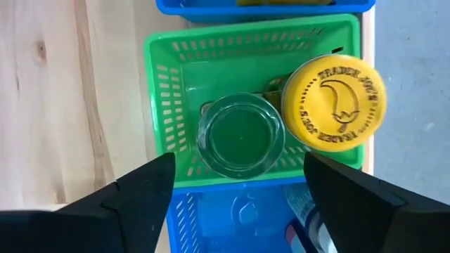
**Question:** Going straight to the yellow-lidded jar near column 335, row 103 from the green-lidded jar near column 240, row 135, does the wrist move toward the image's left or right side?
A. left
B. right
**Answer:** B

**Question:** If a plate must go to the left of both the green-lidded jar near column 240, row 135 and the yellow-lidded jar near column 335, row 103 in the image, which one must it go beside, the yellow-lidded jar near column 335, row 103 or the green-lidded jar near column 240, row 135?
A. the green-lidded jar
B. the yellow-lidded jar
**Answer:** A

